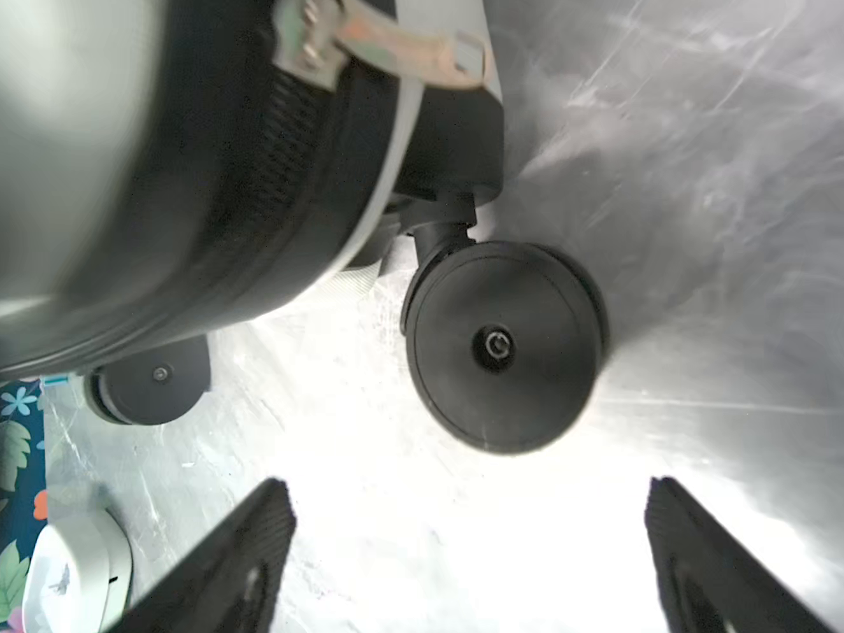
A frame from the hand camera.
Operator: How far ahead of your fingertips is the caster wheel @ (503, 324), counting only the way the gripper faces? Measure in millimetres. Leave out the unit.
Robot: 37
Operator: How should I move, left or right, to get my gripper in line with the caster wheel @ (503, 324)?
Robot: right
